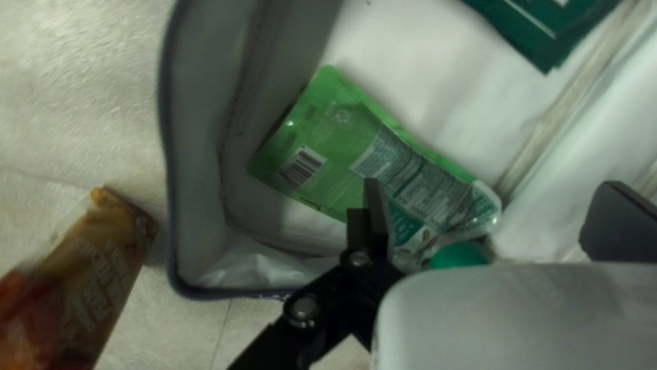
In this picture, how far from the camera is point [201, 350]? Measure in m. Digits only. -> 0.297
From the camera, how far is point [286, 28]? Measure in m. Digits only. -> 0.186
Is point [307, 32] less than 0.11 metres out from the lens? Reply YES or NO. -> NO
